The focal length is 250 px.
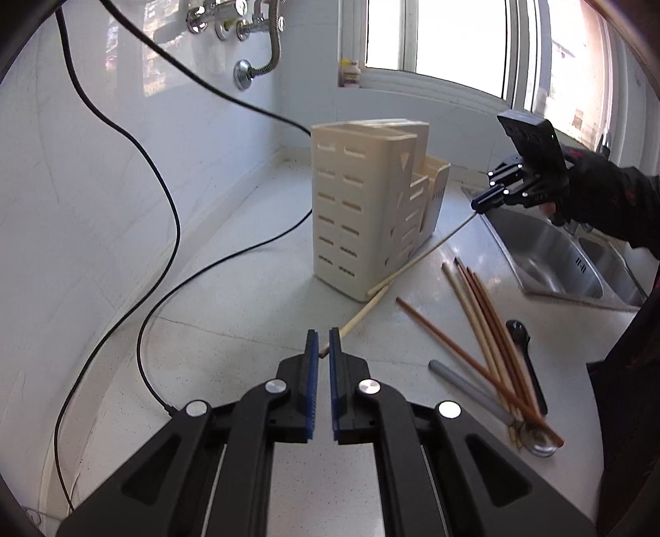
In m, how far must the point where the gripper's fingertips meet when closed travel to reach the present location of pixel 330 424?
0.096

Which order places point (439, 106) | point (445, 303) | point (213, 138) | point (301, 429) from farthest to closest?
point (439, 106) > point (213, 138) > point (445, 303) > point (301, 429)

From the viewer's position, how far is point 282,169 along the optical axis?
23.69 inches

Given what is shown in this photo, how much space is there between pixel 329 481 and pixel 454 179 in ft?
2.378

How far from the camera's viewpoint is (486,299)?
27.4 cm

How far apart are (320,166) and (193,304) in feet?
0.684

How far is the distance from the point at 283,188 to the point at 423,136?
0.306 metres

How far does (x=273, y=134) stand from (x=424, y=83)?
444 mm

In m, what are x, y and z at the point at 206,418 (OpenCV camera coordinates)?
(-0.036, 0.043, 0.061)

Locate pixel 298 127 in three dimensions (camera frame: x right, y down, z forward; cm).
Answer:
(-7.2, -39.4, 58.5)

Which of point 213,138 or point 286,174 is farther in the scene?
point 286,174

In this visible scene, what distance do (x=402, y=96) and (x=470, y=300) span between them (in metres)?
0.536

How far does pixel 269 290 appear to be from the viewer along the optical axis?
28.9 centimetres

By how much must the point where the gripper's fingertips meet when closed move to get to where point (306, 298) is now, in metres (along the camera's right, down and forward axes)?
(-0.020, -0.011, 0.151)

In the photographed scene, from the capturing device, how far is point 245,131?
1.395 ft

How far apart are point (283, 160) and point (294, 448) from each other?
66.9 centimetres

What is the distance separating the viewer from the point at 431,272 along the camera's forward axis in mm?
315

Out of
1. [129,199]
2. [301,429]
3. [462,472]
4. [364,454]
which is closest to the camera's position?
[462,472]

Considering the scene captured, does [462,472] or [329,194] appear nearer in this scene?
[462,472]

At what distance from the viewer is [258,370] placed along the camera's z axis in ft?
0.701

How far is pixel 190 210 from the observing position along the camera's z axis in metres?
0.323

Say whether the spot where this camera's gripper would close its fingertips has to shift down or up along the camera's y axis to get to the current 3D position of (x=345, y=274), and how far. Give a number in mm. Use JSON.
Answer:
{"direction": "up", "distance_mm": 38}

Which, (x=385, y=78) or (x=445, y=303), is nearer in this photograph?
(x=445, y=303)

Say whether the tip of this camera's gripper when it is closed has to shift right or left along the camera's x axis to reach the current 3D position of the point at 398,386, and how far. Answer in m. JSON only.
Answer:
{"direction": "right", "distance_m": 0.065}

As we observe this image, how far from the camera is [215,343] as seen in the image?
23.3 centimetres

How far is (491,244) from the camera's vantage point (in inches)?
14.77

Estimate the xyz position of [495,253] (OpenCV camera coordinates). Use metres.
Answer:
(0.286, -0.039, 0.355)
